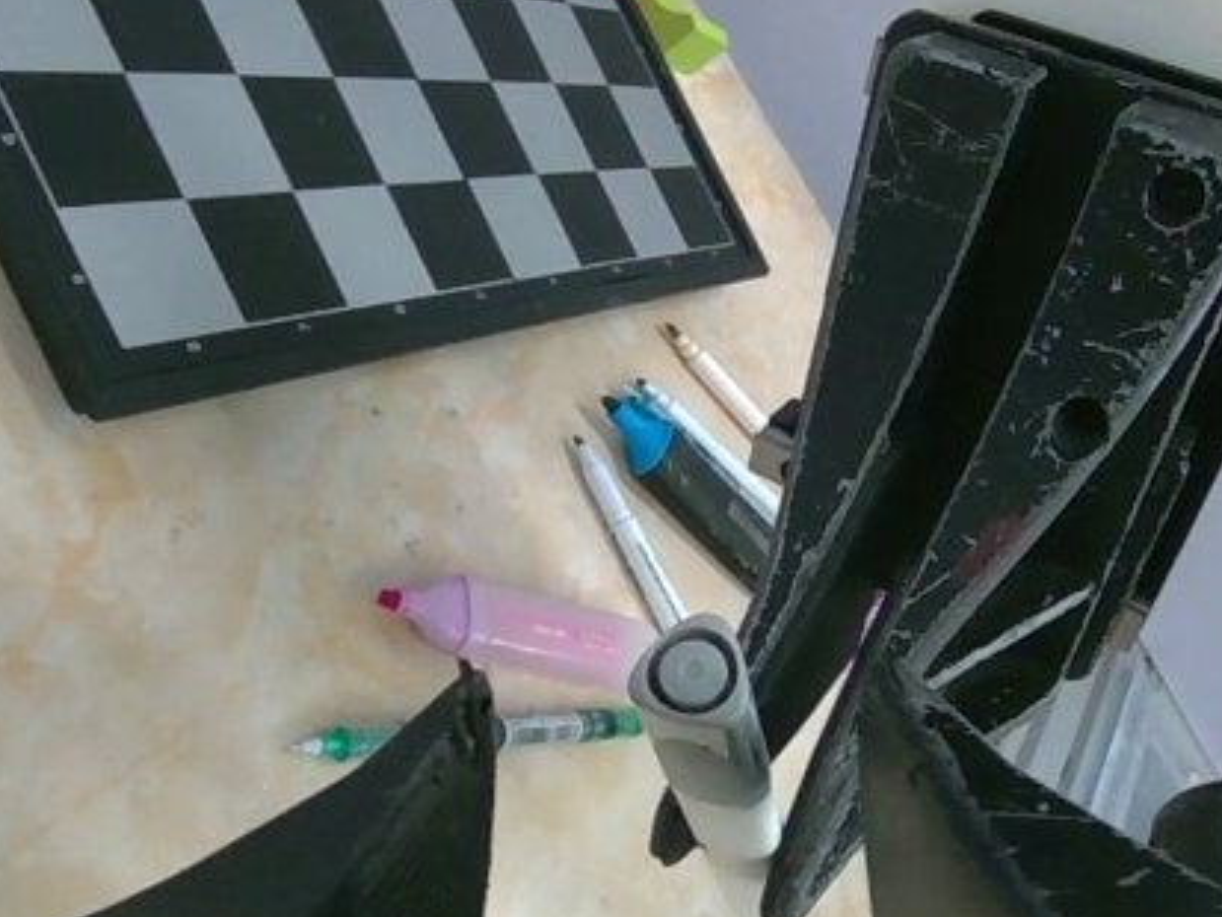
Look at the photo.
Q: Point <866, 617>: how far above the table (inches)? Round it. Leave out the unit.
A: 7
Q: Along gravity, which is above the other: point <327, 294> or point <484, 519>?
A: point <327, 294>
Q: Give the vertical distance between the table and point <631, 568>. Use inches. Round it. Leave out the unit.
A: 0
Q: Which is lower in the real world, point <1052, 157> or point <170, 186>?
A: point <170, 186>
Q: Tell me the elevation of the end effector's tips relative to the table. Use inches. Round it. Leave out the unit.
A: 7
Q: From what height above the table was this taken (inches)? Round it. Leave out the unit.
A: 11
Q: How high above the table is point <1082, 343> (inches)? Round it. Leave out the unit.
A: 9
